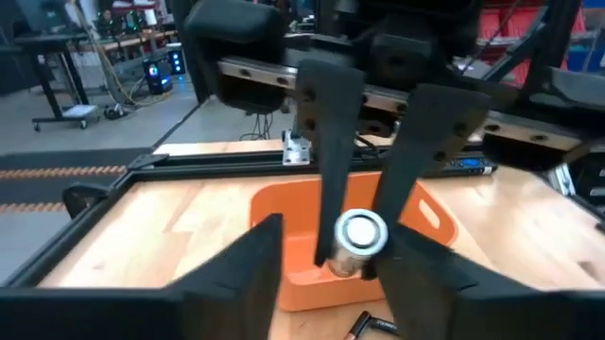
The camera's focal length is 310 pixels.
Q: How wide does the small silver battery located at (x=360, y=228) measure? In centimetres, please.
A: 1.6 centimeters.
Q: distance camera the orange tray located at (x=312, y=289)
In centimetres, please.
A: 28.7 centimeters.
